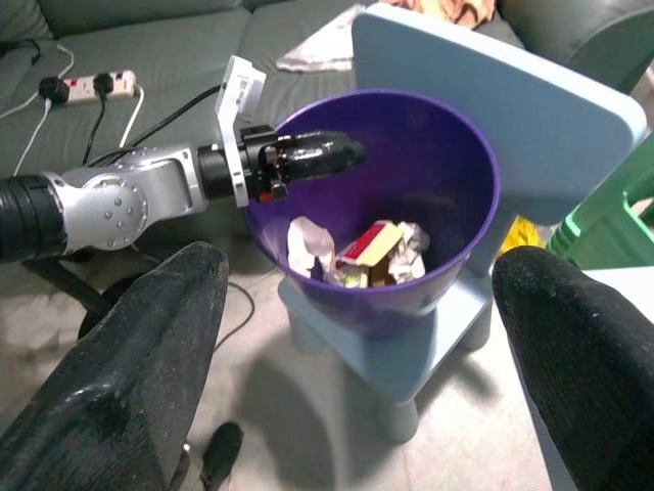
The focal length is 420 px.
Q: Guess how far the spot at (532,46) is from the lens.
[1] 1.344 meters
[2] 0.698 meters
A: [2] 0.698 meters
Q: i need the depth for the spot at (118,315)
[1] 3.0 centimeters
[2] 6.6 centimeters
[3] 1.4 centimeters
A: [2] 6.6 centimeters
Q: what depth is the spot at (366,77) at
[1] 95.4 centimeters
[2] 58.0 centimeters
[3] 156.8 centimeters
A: [2] 58.0 centimeters
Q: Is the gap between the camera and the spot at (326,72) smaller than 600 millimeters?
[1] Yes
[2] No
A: [2] No
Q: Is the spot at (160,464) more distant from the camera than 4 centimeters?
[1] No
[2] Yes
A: [2] Yes
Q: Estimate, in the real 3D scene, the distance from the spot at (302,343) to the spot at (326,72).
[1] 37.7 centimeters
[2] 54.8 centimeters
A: [2] 54.8 centimeters
